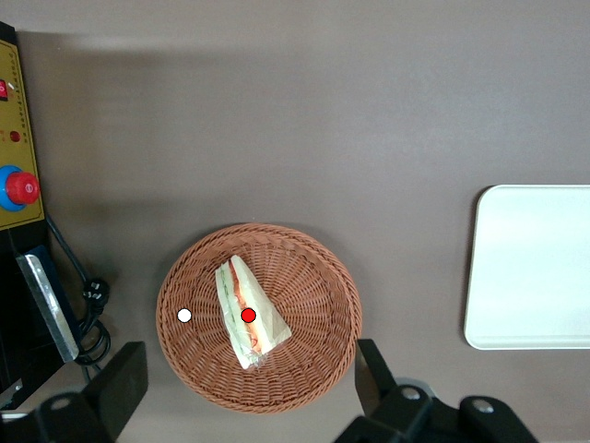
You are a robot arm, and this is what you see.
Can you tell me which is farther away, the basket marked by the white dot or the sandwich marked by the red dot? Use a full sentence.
Of the basket marked by the white dot and the sandwich marked by the red dot, the one with the larger depth is the basket.
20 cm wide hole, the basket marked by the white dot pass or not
No.
